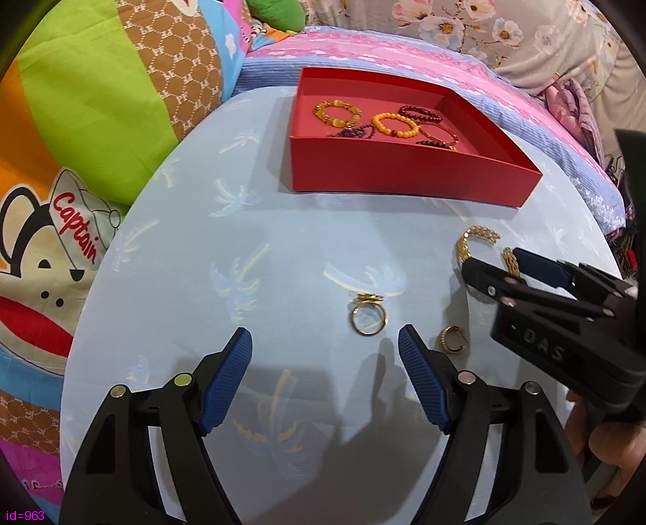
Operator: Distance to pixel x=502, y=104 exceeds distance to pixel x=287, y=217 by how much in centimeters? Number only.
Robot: 19.7
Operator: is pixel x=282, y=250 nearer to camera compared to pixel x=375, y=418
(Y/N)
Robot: N.
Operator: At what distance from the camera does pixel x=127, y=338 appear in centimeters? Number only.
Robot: 11.8
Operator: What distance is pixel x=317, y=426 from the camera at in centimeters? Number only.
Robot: 10.6
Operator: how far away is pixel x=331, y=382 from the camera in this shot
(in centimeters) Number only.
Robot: 11.9
